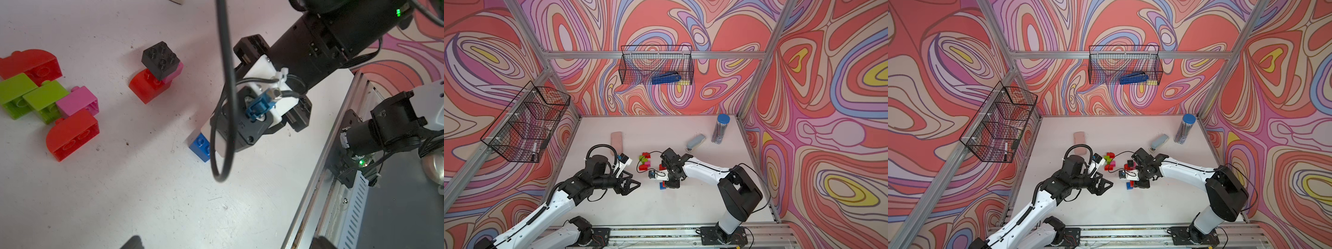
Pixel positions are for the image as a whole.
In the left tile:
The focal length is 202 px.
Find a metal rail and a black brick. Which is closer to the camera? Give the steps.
Metal rail: at (304, 206), depth ≈ 34.1 cm
Black brick: at (159, 60), depth ≈ 23.9 cm
Comparison: 23.9 < 34.1
Answer: black brick
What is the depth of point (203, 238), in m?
0.248
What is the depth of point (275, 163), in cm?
34.3
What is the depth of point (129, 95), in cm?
26.8
